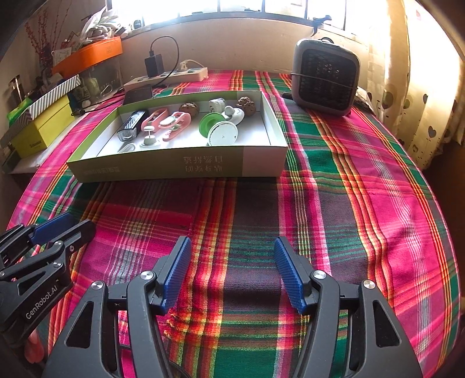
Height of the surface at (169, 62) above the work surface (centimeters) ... 4
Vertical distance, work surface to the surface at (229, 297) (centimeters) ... 0
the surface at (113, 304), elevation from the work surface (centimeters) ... 5
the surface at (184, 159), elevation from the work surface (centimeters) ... 3
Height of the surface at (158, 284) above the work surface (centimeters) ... 4
